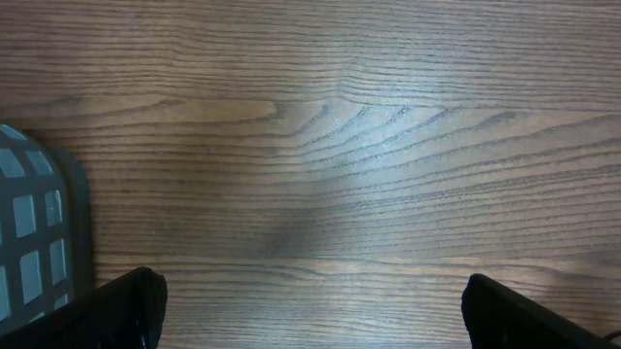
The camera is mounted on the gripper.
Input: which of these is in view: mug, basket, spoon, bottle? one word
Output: Basket
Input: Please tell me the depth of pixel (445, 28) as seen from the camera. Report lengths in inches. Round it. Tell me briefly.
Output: The z-distance from the camera to pixel (445, 28) is 9 inches.
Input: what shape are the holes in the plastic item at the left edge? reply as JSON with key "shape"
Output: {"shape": "rectangular"}
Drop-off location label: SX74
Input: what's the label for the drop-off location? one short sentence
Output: The drop-off location label is SX74.
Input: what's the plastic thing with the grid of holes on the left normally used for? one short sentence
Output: It's normally used for holding or storing small items.
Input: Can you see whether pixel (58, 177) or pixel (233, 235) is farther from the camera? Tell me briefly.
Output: Of pixel (58, 177) and pixel (233, 235), the one sitting further away is pixel (233, 235).
